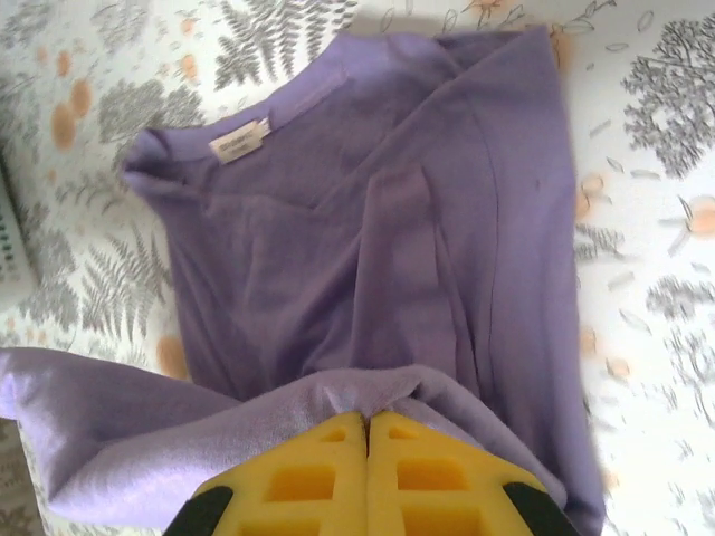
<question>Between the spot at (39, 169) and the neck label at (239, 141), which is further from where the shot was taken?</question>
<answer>spot at (39, 169)</answer>
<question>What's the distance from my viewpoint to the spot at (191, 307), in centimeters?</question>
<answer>32.2</answer>
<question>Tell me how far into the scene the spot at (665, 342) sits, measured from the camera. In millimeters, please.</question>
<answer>183</answer>
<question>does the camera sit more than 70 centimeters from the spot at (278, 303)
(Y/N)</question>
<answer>N.</answer>
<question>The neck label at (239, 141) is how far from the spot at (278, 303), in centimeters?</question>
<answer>10.8</answer>
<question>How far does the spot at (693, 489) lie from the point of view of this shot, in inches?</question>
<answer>7.3</answer>
